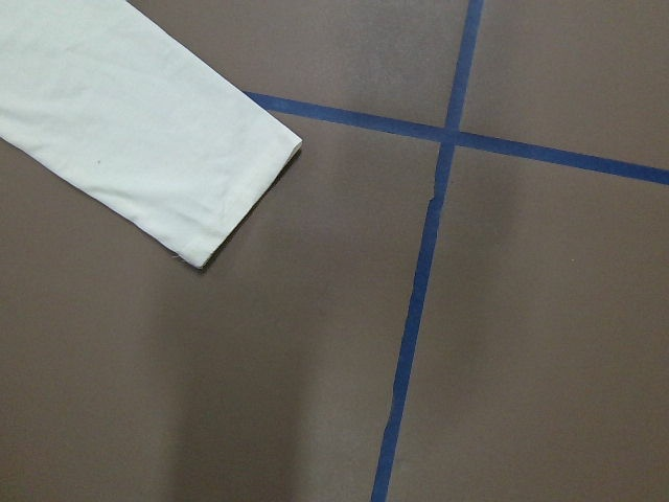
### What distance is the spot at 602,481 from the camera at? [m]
About 0.335 meters from the camera.

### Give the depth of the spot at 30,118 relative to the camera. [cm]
34.7 centimeters, roughly.

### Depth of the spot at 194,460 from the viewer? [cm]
It's about 34.3 centimeters away.

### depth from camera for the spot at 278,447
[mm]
341 millimeters.

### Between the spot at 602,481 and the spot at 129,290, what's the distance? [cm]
The distance is about 36.0 centimeters.

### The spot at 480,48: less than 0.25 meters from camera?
no

